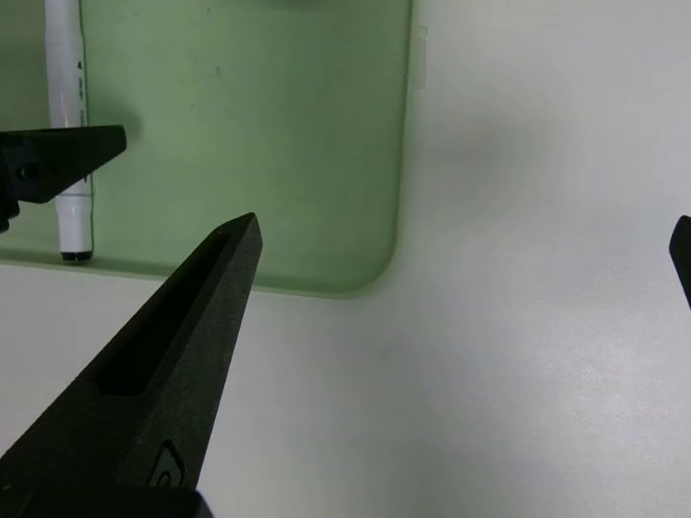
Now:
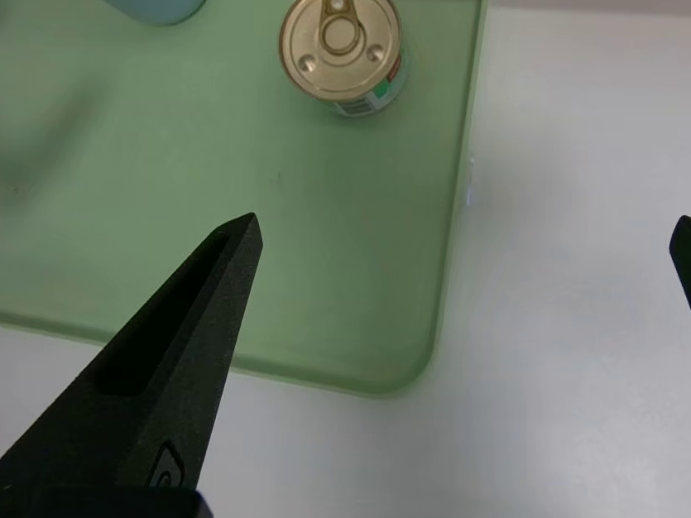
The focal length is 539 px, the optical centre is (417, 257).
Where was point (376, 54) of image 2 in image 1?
out of view
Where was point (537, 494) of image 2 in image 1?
[513, 382]
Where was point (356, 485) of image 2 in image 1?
[330, 388]
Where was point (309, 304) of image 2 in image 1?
[264, 208]
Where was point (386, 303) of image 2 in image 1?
[344, 200]
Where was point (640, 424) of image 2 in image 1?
[615, 304]
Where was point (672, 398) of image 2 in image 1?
[647, 275]
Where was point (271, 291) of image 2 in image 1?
[222, 198]
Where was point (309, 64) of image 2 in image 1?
out of view
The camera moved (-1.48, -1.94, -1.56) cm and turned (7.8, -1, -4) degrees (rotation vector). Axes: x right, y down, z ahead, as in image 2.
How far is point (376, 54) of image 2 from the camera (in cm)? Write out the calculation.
Match in image 1: out of view, so can't triangulate
Depth by eye ≈ 27.6 cm
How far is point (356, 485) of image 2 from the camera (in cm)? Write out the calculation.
Match in image 1: (330, 388)
Lens distortion: small
Corrected for the turn = (330, 388) rotated by (-7.8, 1, 4) degrees = (324, 462)
Shift in x = 324 - 356 = -32 px
Pixels from centre = 324 - 417 = -93 px
Depth = (focal length × move right - pixels from centre × move ahead) / shift = (539 × (-1.48) - (-93) × (-1.56)) / (-32) = (-797.72 - 145.08) / (-32) = -942.8 / (-32) = 29.5 cm
